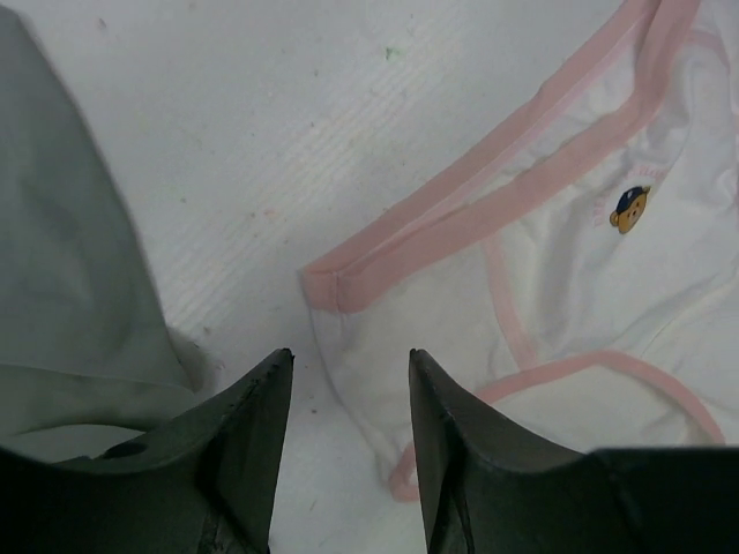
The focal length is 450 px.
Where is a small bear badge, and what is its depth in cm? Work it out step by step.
Position in the image: (632, 202)
Endpoints: (618, 229), (641, 187)
Size in the image = sqrt((641 - 618)**2 + (229 - 187)**2) = 48 px
Actual size ~ 2.2 cm
Distance from the camera = focal length * actual size / size in the image = 450 * 2.2 / 48 = 20.6 cm
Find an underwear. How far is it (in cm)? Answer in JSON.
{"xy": [562, 266], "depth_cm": 21.0}
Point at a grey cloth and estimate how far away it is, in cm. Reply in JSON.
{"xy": [88, 358], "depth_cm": 16.1}
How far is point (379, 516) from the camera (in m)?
0.211
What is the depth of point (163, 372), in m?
0.174
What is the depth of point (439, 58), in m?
0.193
